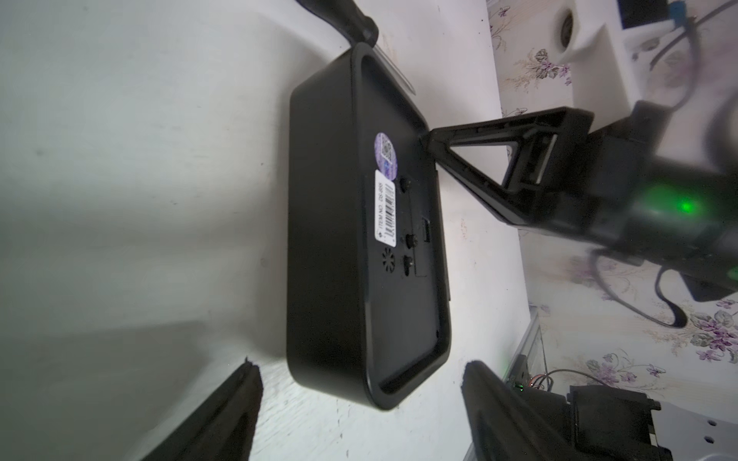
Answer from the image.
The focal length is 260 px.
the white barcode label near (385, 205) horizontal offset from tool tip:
Right 1.0 cm
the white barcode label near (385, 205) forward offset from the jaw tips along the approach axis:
5.1 cm
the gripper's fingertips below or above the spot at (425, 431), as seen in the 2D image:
Above
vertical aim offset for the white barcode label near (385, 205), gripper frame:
Up 4.1 cm
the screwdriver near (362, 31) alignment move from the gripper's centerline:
Left 0.1 cm and up 12.0 cm
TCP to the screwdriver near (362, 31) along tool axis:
14.7 cm
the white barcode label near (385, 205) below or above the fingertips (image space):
Above
